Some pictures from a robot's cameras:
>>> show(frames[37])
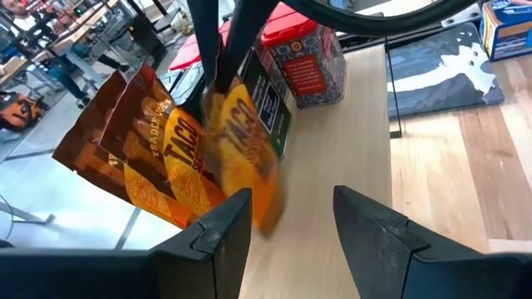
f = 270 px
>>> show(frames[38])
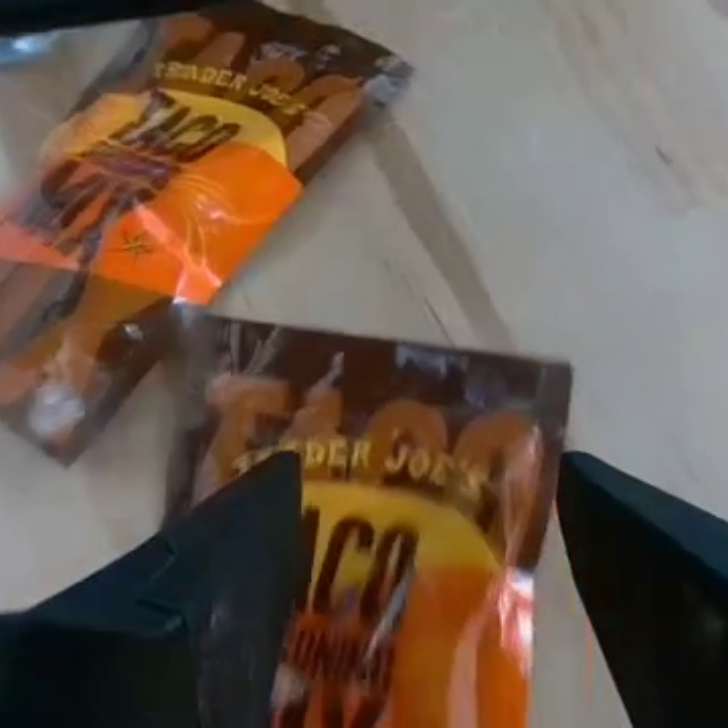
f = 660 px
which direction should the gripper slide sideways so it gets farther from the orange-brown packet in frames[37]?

right

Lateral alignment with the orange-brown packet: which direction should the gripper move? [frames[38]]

left

